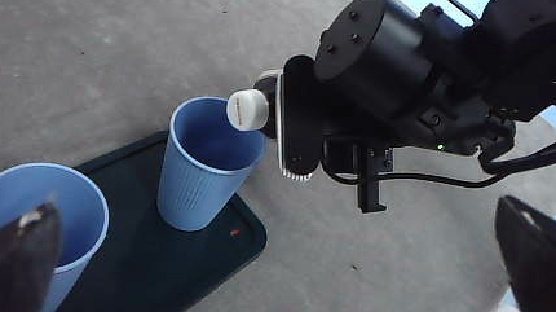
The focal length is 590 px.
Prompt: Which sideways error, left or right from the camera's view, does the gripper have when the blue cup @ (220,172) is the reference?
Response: right

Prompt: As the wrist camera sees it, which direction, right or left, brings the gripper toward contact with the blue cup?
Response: left

